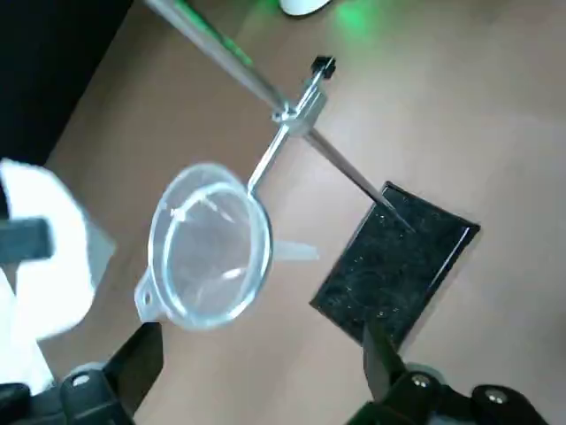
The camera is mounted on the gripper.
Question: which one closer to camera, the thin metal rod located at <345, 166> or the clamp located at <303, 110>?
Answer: the clamp

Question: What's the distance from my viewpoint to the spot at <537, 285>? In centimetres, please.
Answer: 37.6cm

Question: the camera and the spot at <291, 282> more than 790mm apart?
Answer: no

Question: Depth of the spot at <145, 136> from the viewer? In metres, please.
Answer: 0.828m

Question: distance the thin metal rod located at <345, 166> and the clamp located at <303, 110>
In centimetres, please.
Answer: 7.7cm

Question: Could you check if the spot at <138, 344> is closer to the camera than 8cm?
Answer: no

